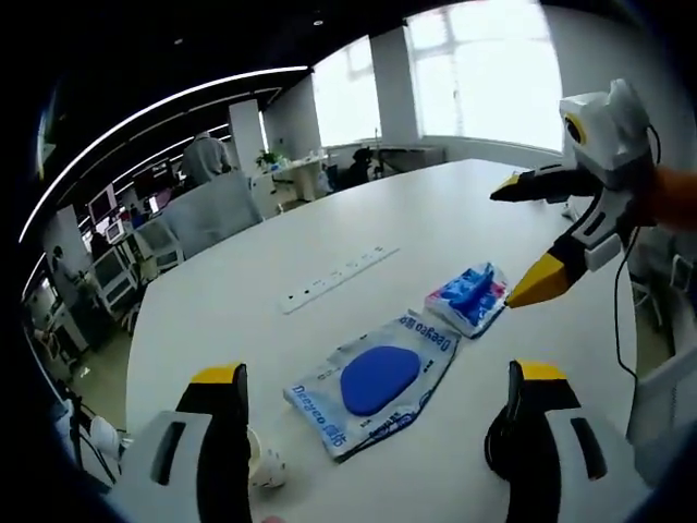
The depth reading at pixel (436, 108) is 2147 millimetres.
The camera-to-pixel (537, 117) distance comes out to 1350 millimetres.
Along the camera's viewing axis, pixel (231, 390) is 72 millimetres out.
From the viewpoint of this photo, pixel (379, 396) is 236 millimetres away.
